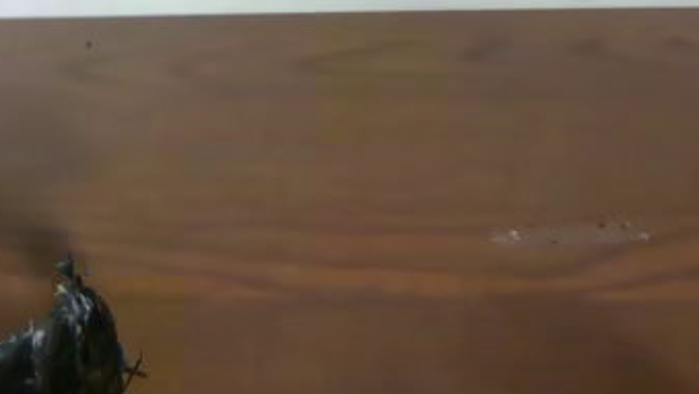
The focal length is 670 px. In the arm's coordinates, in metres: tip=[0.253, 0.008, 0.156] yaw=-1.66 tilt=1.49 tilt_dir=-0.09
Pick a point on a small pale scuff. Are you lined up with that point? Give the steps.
Small pale scuff: pixel (572, 238)
Going straight down, the gripper lands: below the picture
Offset right in the picture ~ 0.060 m
Offset up in the picture ~ 0.213 m
Picture right, in the arm's axes = (cos(yaw), sin(yaw)) = (cos(-1.66), sin(-1.66)) = (-0.089, -0.996)
Picture up, in the arm's axes = (-sin(yaw), cos(yaw)) = (0.996, -0.089)
Move = offset right * picture right + offset up * picture up = 0.060 * (-0.089, -0.996) + 0.213 * (0.996, -0.089) = (0.207, -0.079) m
Target = tip + move = (0.253, 0.008) + (0.207, -0.079) = (0.460, -0.071) m
Length of the move = sqrt(0.207**2 + (-0.079)**2) = 0.222 m
Lined up (within 0.02 m)? 0.222 >= 0.02, so no
